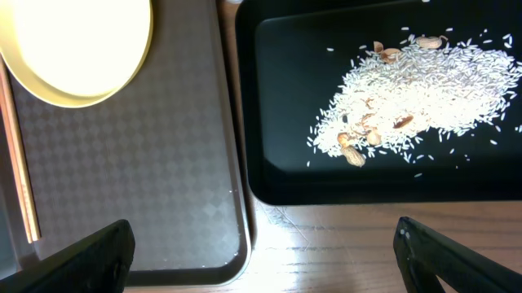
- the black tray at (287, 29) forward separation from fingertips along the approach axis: 210 millimetres.
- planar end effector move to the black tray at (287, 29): 27 millimetres to the right, then 67 millimetres up.
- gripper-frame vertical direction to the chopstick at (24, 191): Down.
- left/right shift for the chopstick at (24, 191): 292 millimetres to the left.
